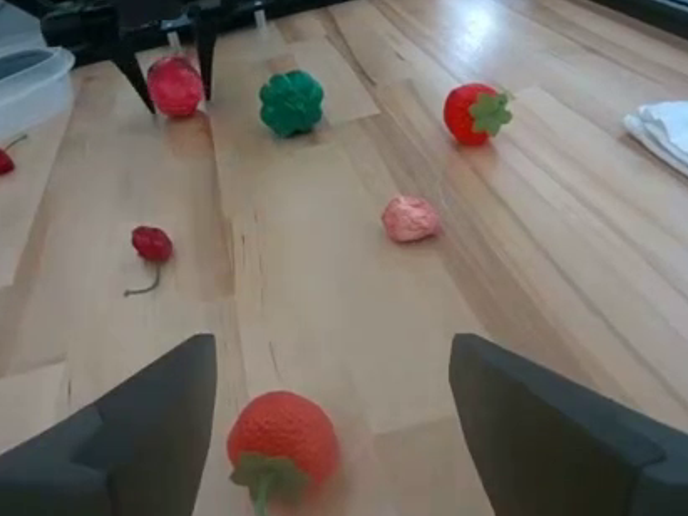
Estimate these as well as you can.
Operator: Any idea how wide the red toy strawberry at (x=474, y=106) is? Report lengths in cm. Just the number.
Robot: 4
